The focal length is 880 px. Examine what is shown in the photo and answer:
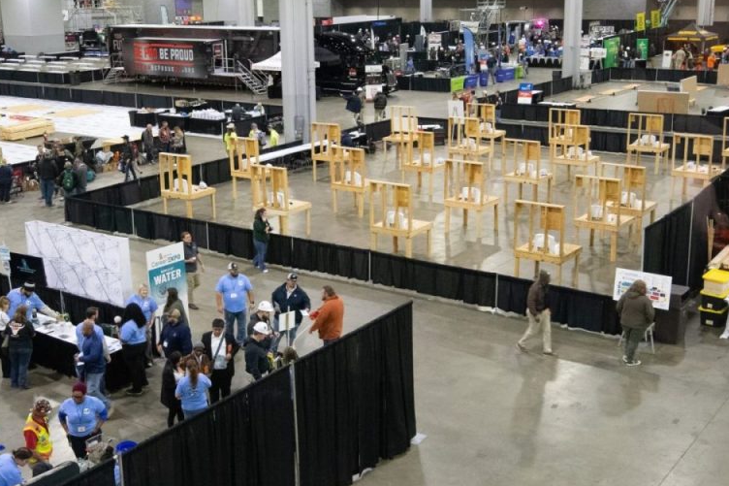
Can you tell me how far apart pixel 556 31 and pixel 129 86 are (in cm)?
3125

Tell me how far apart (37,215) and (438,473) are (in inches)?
600

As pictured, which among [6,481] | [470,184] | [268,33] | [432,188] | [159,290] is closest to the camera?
[6,481]

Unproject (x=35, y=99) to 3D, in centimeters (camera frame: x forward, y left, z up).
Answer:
(4351, 1643, 716)

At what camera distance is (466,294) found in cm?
1600

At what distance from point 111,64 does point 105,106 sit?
255 inches

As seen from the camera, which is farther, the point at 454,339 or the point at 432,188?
the point at 432,188

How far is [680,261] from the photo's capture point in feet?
52.3

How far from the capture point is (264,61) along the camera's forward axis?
39.8 metres

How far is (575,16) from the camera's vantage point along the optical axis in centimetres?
4214

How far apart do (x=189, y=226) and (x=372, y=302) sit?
525 centimetres

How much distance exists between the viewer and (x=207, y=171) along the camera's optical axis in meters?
24.8

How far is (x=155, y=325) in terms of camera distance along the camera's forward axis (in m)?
13.4

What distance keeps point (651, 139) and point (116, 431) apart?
64.0 feet

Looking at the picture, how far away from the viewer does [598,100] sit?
128 ft

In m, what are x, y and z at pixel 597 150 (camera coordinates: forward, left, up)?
(30.01, -7.84, 3.11)

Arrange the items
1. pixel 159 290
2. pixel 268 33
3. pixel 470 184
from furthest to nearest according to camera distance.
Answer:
pixel 268 33 > pixel 470 184 > pixel 159 290

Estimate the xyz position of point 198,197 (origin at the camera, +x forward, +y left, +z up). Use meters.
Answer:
(21.20, 4.01, 1.10)

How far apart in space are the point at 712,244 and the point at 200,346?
1025cm

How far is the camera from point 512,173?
22.5 m

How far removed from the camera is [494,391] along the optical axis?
12.8 meters

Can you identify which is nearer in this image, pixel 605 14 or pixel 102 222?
pixel 102 222

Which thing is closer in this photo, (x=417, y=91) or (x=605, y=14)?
(x=417, y=91)
